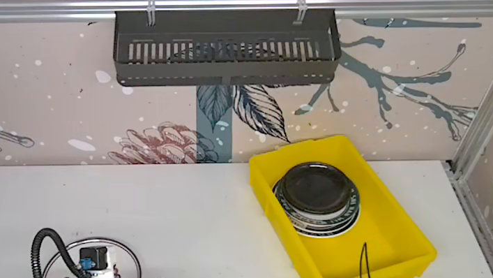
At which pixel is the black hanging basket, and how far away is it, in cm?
(155, 47), 97.2 cm
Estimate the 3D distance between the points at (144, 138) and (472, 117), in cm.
78.0
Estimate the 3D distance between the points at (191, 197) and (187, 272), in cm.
27.4
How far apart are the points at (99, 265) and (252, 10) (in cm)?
60.2
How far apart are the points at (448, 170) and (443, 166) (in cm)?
2.1
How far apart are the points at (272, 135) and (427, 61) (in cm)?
37.1
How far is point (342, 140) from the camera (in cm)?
119.0
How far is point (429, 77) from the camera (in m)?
1.118
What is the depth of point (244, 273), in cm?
105.2
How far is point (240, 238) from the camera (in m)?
1.108
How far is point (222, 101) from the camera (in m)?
1.172
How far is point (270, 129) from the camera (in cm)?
123.0
